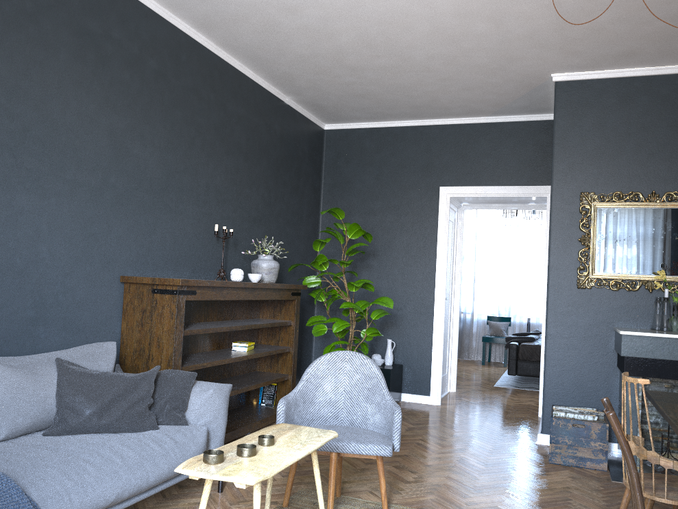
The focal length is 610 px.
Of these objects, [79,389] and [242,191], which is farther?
[242,191]

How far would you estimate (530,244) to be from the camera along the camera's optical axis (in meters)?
10.5

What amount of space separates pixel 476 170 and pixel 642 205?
1932 millimetres

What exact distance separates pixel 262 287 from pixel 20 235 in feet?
6.15

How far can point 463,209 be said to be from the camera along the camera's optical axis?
7280 mm

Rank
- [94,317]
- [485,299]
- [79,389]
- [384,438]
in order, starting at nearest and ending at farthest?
[79,389] → [384,438] → [94,317] → [485,299]

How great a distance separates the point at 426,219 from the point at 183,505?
4112 mm

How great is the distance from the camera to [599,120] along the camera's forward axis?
192 inches

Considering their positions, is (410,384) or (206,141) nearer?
(206,141)

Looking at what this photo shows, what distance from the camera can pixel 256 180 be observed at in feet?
18.0

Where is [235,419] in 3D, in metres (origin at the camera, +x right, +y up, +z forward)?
(-0.81, -1.29, 4.76)

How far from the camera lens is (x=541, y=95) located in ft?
18.1

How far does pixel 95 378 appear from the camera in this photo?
115 inches

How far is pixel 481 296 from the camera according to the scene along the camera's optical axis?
10.6 metres

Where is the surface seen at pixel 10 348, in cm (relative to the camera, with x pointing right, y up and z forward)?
(-168, -48, 310)

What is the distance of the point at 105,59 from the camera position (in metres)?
3.68

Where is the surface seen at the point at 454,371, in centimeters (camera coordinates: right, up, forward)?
(136, -138, 717)

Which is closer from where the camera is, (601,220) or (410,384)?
(601,220)

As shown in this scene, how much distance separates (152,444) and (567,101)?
4070 millimetres

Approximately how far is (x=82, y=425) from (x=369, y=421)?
4.76ft

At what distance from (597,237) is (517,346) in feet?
10.6

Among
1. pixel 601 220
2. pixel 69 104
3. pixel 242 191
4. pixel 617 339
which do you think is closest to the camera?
pixel 69 104

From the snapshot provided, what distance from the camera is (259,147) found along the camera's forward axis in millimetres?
5518
